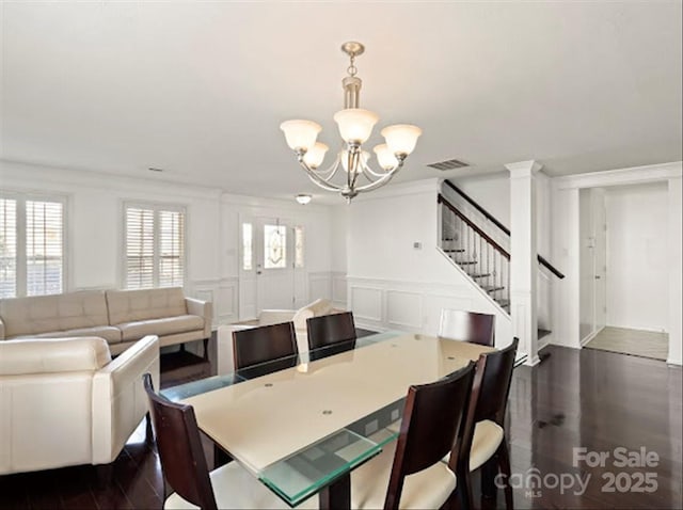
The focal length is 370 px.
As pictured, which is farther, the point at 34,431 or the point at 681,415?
the point at 681,415

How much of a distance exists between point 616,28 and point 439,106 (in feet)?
3.70

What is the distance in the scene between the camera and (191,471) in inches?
45.5

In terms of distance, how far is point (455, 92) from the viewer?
250 cm

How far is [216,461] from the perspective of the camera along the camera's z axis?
1852 mm

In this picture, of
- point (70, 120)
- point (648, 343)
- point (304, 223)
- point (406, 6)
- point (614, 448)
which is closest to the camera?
point (406, 6)

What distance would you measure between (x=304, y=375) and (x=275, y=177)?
3.90m

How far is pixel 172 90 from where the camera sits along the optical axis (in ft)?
8.19

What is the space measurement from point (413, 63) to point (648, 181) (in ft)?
15.2

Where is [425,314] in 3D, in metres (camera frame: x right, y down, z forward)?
(1.31, 0.92, 5.79)

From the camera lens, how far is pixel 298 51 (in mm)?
2002

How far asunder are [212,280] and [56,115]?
388 cm

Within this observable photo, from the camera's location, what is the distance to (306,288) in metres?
8.22

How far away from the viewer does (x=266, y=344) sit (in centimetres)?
236

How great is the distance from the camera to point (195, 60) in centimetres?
210

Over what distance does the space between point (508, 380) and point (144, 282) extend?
18.1ft

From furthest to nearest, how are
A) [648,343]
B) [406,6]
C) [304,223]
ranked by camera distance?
[304,223] > [648,343] > [406,6]

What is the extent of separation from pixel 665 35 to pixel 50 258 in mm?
6374

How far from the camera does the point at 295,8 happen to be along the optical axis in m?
1.63

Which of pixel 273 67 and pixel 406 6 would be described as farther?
pixel 273 67

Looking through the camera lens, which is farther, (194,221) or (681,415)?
(194,221)

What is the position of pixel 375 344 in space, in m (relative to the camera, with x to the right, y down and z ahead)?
(0.25, 0.67, 2.79)

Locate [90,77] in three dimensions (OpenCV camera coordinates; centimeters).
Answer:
(-158, -111, 233)
